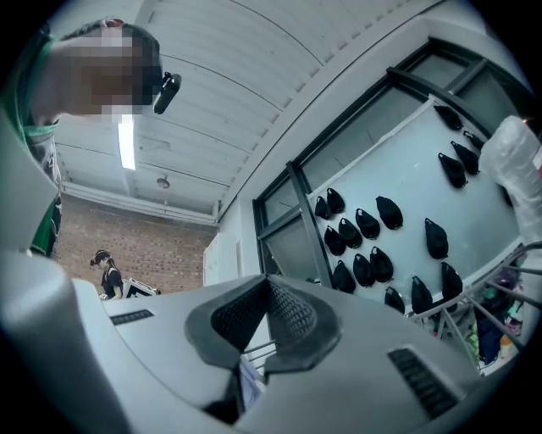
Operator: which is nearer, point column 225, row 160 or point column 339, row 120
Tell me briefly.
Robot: Point column 339, row 120.
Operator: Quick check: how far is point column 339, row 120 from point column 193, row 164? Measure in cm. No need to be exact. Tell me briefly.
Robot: Estimated: 209 cm.
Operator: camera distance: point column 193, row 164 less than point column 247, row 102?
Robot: No.
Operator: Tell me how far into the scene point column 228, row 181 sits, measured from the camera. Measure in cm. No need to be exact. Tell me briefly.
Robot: Close to 222 cm.
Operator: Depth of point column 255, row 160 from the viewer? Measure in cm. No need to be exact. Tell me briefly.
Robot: It's roughly 177 cm from the lens.
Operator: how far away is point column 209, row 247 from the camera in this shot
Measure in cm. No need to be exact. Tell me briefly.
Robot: About 194 cm from the camera.
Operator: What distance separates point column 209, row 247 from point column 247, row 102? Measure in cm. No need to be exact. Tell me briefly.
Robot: approx 212 cm
